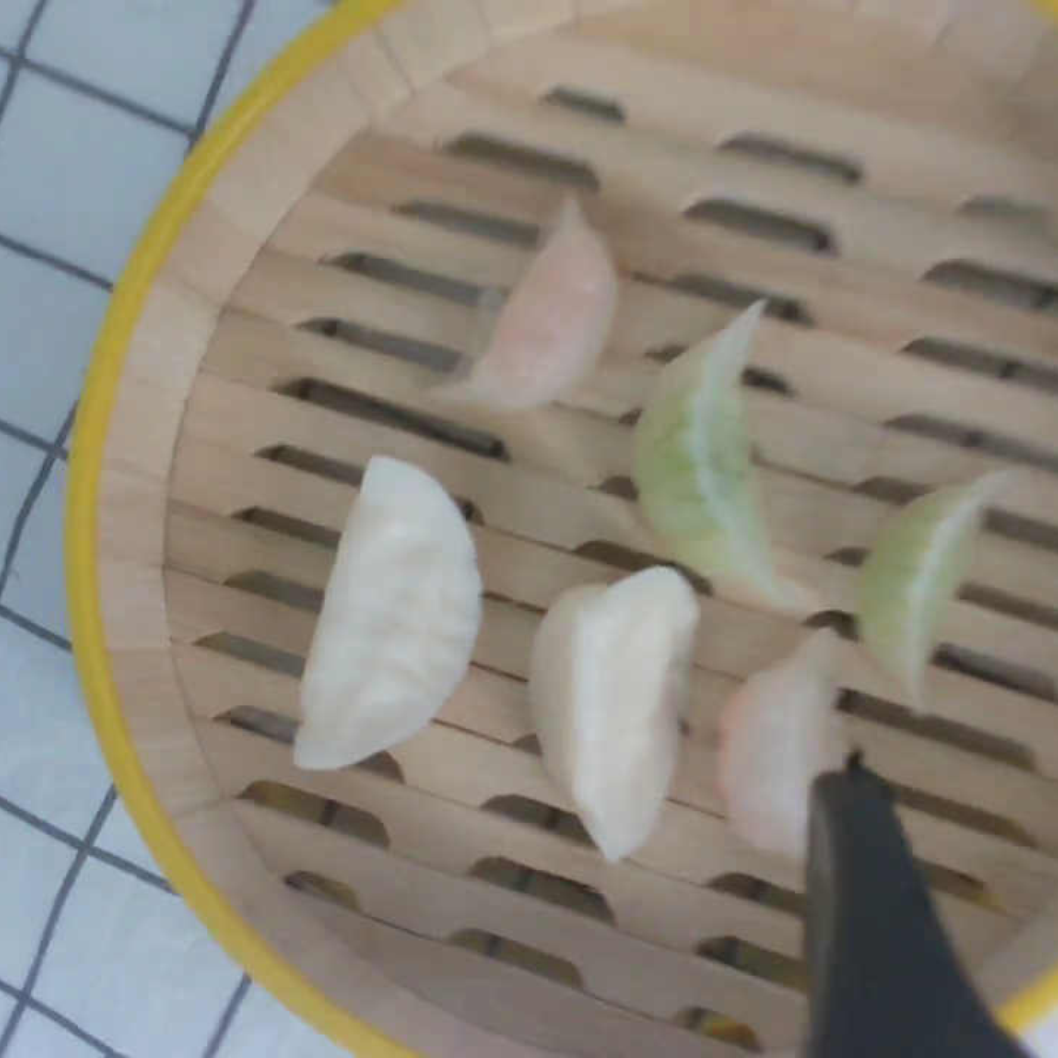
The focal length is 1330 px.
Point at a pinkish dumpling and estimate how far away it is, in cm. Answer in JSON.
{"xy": [554, 313], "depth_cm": 25.6}
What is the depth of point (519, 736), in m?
0.27
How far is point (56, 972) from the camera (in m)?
0.32
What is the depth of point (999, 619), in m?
0.25
